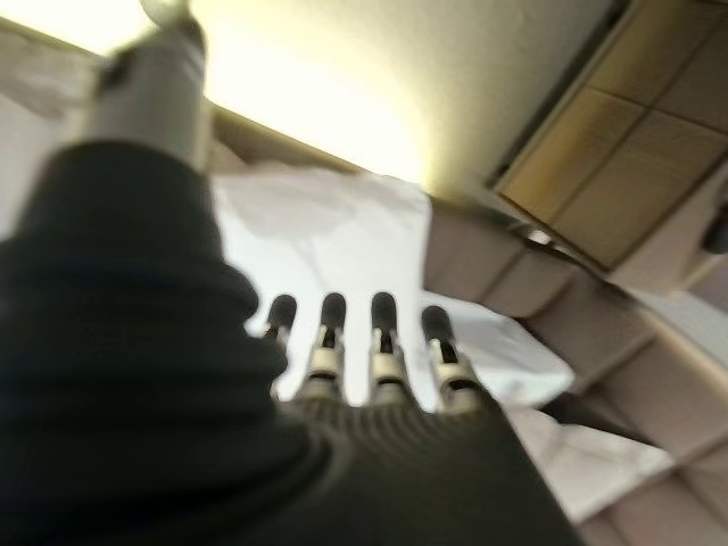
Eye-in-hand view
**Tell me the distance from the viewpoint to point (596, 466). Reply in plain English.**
Measured from the camera, point (596, 466) is 715 mm away.

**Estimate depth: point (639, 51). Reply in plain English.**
Along the camera's viewing axis, point (639, 51) is 609 mm out.

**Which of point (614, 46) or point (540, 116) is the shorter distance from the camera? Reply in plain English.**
The nearer to the camera, of point (614, 46) and point (540, 116), is point (614, 46).

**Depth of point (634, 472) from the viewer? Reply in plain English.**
The camera is separated from point (634, 472) by 692 mm.

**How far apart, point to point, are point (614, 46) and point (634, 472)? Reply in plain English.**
The direct distance between point (614, 46) and point (634, 472) works out to 803 mm.

